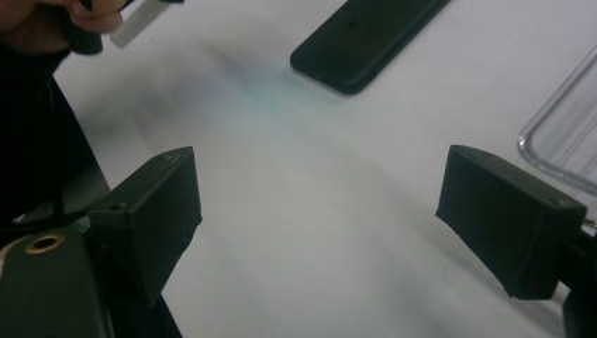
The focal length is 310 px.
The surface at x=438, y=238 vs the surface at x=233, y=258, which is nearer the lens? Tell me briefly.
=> Should be the surface at x=438, y=238.
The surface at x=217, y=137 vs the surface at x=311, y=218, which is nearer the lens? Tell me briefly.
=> Should be the surface at x=311, y=218.
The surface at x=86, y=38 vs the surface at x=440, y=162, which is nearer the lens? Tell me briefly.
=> Should be the surface at x=440, y=162.
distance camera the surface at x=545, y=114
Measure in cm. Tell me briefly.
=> Roughly 16 cm.
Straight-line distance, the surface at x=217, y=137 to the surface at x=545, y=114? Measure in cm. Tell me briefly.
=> Roughly 22 cm.
